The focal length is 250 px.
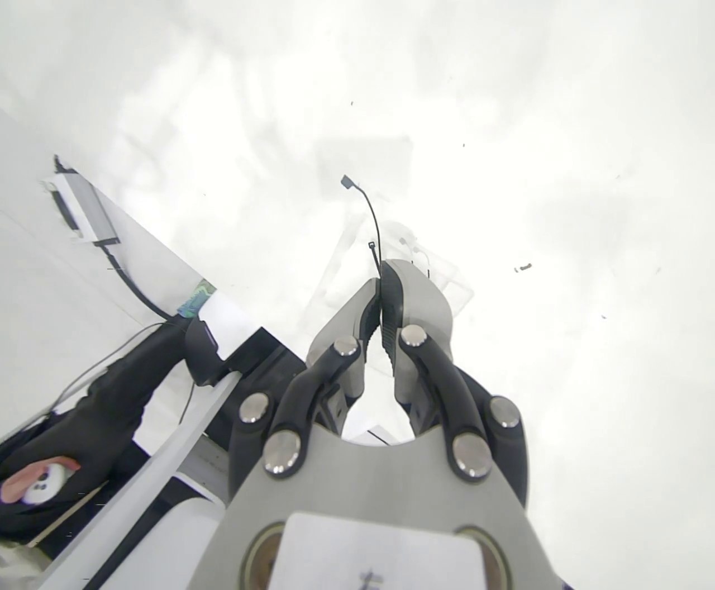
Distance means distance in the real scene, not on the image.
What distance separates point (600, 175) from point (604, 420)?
22.3 centimetres

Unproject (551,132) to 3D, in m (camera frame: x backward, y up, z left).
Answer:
(-0.158, 0.091, -0.109)

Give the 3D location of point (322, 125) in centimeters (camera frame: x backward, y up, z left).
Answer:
(-17.2, 10.4, 3.9)

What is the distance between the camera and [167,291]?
3.482 feet

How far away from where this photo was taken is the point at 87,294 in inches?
44.05

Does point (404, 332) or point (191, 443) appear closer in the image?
point (404, 332)

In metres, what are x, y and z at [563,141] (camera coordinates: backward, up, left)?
(-0.159, 0.086, -0.118)

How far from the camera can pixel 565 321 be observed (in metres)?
0.20

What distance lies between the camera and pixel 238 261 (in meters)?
0.22

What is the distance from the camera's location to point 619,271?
7.21 inches

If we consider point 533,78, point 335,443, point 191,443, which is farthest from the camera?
point 191,443

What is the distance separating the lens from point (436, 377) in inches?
2.91

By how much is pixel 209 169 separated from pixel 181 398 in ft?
5.27

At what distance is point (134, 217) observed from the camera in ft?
0.70

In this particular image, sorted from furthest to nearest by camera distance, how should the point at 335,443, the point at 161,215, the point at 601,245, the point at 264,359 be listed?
1. the point at 264,359
2. the point at 161,215
3. the point at 601,245
4. the point at 335,443

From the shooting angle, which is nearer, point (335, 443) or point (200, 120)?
point (335, 443)

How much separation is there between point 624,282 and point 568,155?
0.10m

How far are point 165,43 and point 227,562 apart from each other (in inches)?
10.46

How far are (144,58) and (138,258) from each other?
1.18 m

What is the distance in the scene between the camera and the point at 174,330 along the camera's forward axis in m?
0.80

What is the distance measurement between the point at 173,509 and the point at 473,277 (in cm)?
45.7

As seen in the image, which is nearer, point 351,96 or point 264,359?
point 351,96

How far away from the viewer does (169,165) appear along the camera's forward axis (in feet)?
0.64
